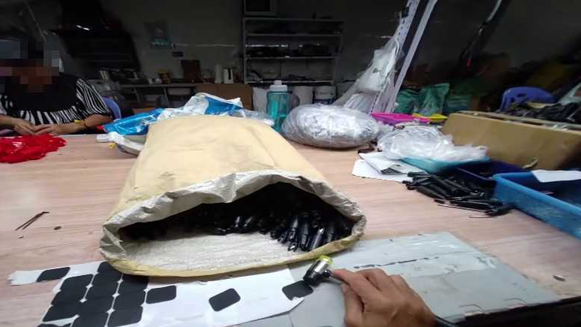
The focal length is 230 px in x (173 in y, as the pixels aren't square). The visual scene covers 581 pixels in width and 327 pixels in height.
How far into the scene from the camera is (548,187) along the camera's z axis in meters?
0.647

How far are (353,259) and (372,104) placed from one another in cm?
133.2

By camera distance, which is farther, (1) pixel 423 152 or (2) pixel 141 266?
(1) pixel 423 152

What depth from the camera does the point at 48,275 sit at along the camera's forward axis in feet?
0.901

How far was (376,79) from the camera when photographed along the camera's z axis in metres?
1.332

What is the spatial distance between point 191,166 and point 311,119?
0.622 meters

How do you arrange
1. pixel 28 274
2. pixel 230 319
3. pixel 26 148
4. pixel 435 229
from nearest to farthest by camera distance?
pixel 230 319, pixel 28 274, pixel 435 229, pixel 26 148

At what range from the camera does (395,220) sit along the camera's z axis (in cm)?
51.5

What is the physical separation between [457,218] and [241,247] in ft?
1.543

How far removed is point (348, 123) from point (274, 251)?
741mm

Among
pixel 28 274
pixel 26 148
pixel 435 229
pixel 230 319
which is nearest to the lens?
pixel 230 319

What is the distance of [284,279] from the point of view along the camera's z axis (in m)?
0.314

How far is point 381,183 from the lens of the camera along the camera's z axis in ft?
2.322

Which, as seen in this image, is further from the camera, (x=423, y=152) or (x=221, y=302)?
(x=423, y=152)

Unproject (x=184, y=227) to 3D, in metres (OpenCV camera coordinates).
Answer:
(-0.203, 0.160, 0.403)

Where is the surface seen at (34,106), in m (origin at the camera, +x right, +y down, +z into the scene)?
(-1.275, -0.385, 1.065)

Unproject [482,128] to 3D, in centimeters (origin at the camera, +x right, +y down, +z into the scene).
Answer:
(56.1, -12.3, 83.3)

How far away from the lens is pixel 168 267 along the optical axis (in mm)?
309

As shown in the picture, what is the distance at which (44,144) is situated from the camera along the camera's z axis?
832mm

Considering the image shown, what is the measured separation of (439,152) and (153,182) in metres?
0.772

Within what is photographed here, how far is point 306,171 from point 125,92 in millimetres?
4307

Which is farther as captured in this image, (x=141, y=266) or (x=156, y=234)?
(x=156, y=234)

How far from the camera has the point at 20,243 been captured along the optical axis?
335 millimetres
